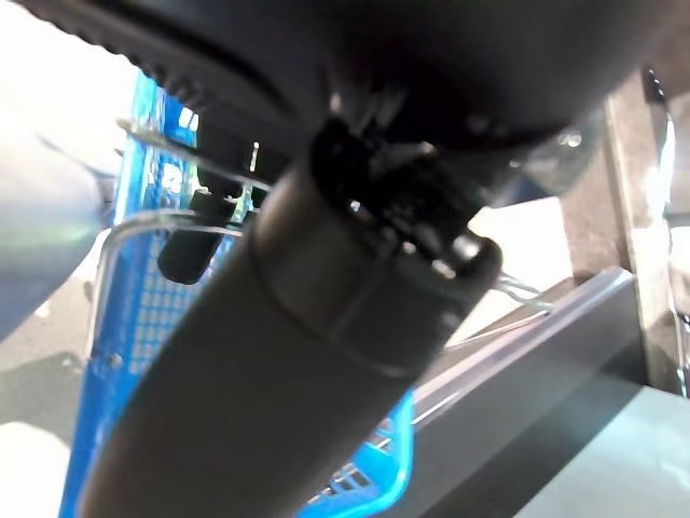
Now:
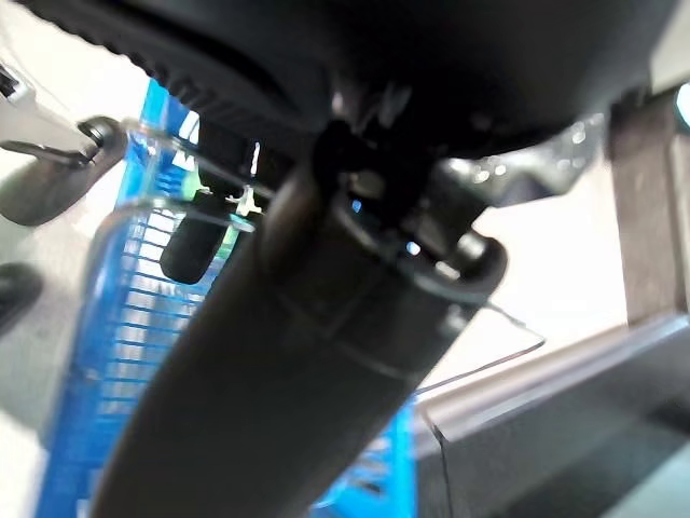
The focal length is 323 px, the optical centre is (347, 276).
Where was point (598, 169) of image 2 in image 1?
hidden
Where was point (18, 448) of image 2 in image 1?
out of view
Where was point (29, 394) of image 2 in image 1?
out of view
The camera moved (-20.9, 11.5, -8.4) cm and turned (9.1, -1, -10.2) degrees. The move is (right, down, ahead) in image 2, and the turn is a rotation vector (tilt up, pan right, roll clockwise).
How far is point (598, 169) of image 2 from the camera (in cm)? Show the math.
In image 1: hidden, so can't triangulate
Estimated depth: about 87.1 cm
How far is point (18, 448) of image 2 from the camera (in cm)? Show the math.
In image 1: out of view, so can't triangulate
Estimated depth: about 39.1 cm
